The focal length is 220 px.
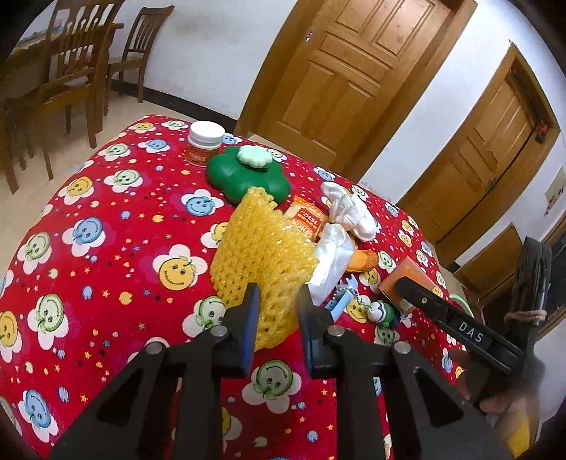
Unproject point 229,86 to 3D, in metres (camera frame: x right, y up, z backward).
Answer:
(-0.359, 1.036, -1.248)

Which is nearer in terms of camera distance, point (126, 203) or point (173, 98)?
point (126, 203)

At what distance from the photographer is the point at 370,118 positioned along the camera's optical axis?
1324mm

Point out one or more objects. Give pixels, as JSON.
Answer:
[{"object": "yellow foam net", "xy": [264, 255]}]

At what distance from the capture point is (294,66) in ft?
4.020

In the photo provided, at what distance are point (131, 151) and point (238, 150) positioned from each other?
13.1 centimetres

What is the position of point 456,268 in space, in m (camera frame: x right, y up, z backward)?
(1.836, -0.357, -1.701)

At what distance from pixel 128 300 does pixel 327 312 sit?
4.78 inches

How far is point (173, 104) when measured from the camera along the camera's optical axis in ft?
4.558

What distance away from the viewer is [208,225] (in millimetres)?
181

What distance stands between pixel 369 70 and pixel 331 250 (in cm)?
159.7

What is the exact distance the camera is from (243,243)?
0.135 meters

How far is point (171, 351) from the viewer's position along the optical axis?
0.213 ft

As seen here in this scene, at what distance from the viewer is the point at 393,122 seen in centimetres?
113.4

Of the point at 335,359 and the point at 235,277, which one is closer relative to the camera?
the point at 335,359

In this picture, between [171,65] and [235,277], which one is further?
[171,65]

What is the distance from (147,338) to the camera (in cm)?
10.3

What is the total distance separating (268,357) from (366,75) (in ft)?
5.490
